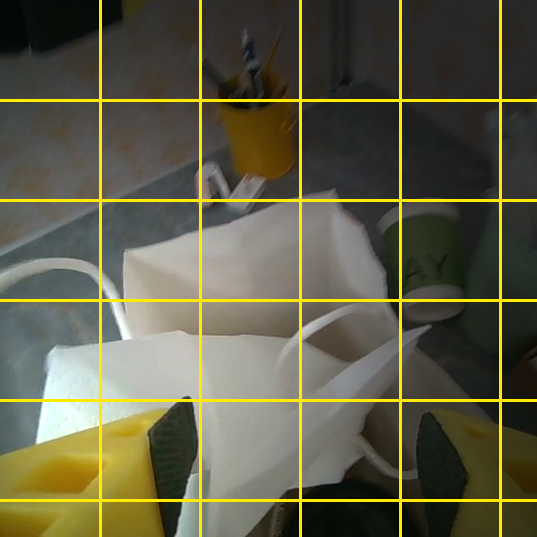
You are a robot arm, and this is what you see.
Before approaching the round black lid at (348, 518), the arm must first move 1.1 inches right and 7.2 inches down.
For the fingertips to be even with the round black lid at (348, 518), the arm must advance 4.1 inches.
